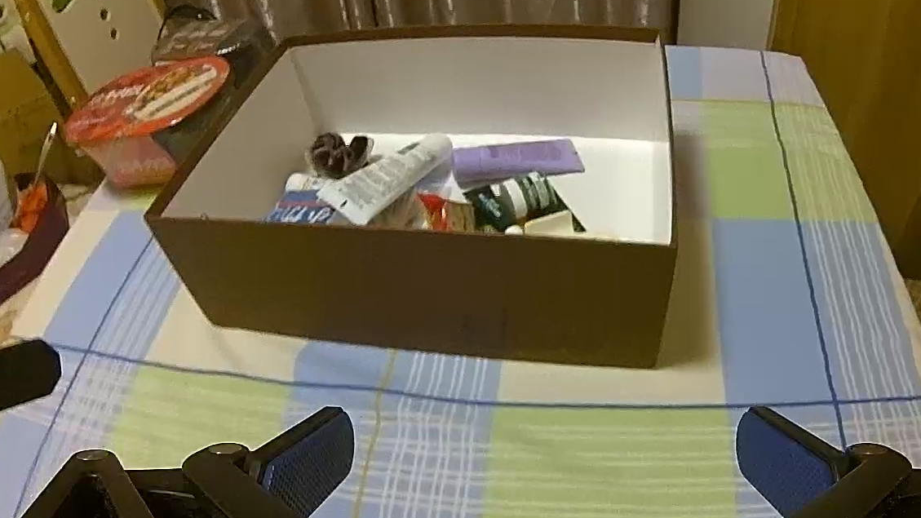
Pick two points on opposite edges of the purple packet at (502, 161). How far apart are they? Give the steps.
Actual size ≈ 11.0 cm
Edges: (453, 166), (579, 154)
Size in the image = √((579 - 453)² + (166 - 154)²) = 127 px
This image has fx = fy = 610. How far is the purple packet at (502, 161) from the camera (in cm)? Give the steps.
Depth = focal length × actual size / size in the image = 610 × 11.0 / 127 = 52.8 cm
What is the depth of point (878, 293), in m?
0.414
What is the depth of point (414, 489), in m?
0.339
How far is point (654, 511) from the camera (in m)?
0.322
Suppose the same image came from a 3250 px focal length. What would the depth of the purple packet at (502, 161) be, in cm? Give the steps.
Depth = focal length × actual size / size in the image = 3250 × 11.0 / 127 = 281.5 cm
